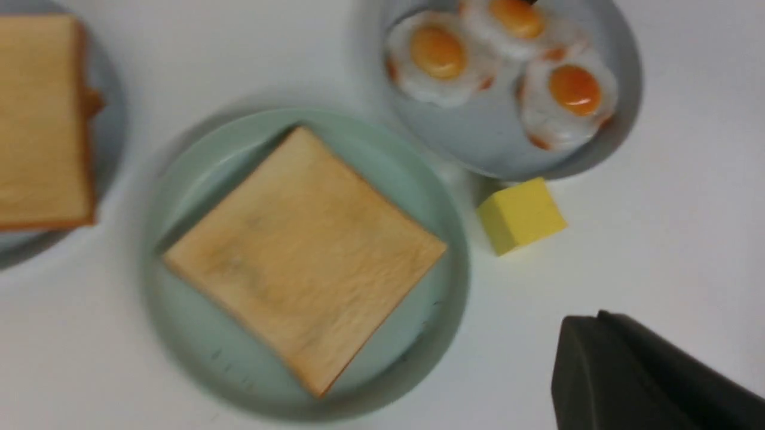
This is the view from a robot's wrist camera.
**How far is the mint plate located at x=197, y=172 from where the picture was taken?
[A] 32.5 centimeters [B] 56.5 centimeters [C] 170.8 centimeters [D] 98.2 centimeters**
[A]

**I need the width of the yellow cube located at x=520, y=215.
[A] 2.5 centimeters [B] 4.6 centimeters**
[B]

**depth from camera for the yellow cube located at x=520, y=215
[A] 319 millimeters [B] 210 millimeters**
[A]

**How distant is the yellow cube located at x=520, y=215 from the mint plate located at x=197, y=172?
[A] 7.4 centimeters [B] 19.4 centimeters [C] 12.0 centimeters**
[B]

